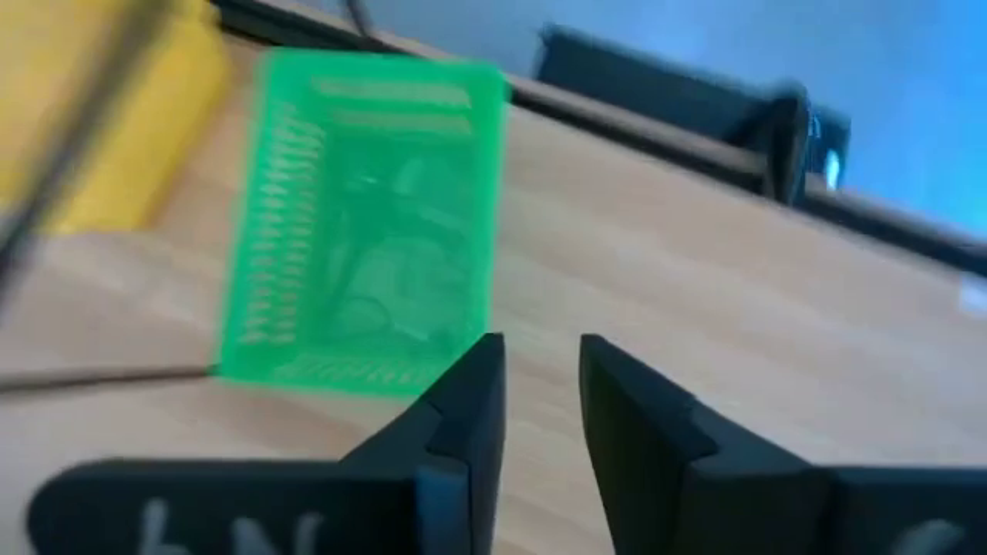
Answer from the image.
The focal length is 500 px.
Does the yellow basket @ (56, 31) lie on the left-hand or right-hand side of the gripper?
I'm going with left.
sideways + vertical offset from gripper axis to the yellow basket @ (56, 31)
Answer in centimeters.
You'd move 29 centimeters left and 9 centimeters up.
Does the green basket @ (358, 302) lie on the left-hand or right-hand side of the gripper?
I'm going with left.
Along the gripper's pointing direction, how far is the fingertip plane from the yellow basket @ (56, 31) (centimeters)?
Around 26 centimeters forward.
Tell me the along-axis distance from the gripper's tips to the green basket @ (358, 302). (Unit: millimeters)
Roughly 170 millimeters ahead of the tips.
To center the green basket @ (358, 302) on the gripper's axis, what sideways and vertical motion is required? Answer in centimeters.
Move 9 centimeters left and 6 centimeters down.
